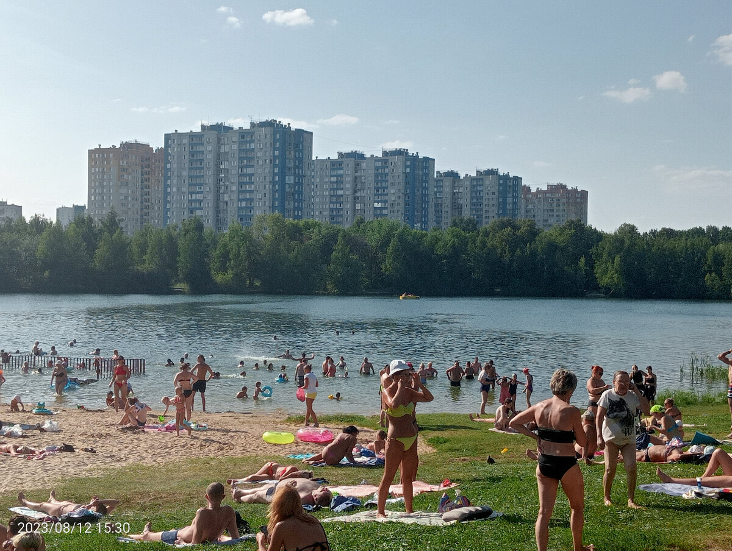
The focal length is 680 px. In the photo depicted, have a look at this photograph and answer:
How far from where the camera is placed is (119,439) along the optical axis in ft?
54.6

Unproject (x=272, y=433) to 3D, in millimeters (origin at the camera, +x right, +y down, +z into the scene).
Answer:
(-2257, 3825, 16438)

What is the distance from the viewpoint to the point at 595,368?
1312 cm

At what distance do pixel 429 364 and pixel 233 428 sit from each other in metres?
13.9

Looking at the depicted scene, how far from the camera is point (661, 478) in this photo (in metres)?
9.03

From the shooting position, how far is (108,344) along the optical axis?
4369cm

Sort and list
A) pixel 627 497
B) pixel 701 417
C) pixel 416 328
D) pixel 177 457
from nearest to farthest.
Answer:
pixel 627 497, pixel 177 457, pixel 701 417, pixel 416 328

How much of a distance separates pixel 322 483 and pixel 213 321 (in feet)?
166

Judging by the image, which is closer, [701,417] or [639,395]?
[639,395]

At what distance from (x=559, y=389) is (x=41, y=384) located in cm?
2754

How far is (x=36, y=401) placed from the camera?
24266 millimetres

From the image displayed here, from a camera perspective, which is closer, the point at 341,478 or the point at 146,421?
the point at 341,478

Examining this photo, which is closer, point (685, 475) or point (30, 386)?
point (685, 475)

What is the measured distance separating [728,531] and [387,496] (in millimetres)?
4070

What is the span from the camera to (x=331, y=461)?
13.2 metres

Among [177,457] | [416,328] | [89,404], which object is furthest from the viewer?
[416,328]

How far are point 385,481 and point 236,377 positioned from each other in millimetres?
24553

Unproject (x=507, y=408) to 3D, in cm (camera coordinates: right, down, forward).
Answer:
(381, 360, 1828)

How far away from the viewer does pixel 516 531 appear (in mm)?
7254

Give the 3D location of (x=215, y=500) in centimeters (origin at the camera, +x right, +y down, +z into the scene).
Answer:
(-181, 271, 816)

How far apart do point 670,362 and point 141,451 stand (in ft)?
107

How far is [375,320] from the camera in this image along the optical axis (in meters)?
66.1

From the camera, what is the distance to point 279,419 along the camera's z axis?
20.9 metres
